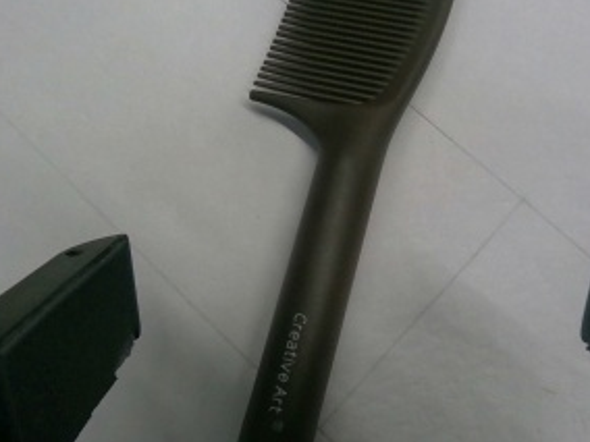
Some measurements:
From the camera, how far is pixel (150,397) in cm? Tell me briefly.
Somewhere near 13.4 cm.

What is the distance between pixel (150,397) and pixel (472,297), measured point to point in cm? Tell me briefly.
Roughly 10.0 cm.

Estimate how far from the lens pixel (539,285) is. [cm] Answer in a sentence.
It's about 13.1 cm away.

What is the true 3D distance from pixel (393,123) to pixel (102,164) in cm? Tell me briefly.
About 9.3 cm, straight-line.

Is pixel (528,133) less than 7 cm from the camera? True or false?
False.

distance from camera to pixel (393,123) in cm? Tell me briefly.
Roughly 13.6 cm from the viewpoint.

